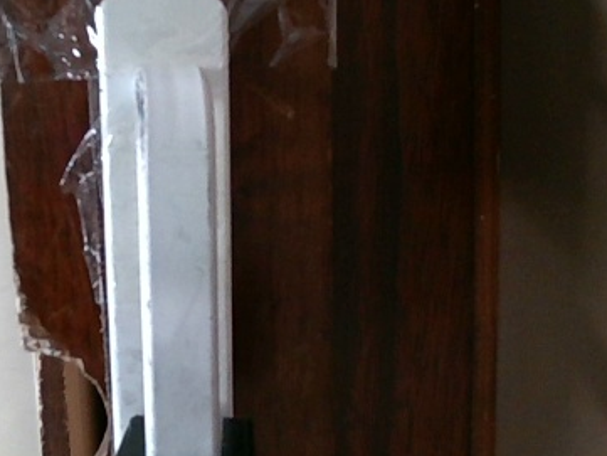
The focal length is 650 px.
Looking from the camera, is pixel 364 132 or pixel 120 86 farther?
pixel 364 132

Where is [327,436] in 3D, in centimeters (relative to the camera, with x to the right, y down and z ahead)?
(0.6, 6.2, 19.6)

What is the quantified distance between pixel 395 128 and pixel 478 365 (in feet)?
0.39

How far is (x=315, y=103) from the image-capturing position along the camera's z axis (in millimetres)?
177

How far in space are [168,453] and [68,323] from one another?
0.05 meters

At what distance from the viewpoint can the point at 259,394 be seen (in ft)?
0.62

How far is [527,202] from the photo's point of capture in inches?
11.32

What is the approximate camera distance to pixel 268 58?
6.72 inches

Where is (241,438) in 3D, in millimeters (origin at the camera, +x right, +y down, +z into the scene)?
(-14, 47, 146)

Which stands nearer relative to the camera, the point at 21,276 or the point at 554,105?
the point at 21,276

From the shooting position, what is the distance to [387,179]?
0.29 meters

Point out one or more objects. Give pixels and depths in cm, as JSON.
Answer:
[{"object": "silver handle", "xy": [167, 236], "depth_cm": 13.3}]

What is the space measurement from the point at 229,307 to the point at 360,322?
0.474 ft

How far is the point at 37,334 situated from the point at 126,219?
0.159 ft

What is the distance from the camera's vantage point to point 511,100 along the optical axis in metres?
0.29

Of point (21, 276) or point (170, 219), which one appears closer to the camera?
point (170, 219)

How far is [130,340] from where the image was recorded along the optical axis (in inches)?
6.00

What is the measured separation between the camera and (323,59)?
17.6 centimetres
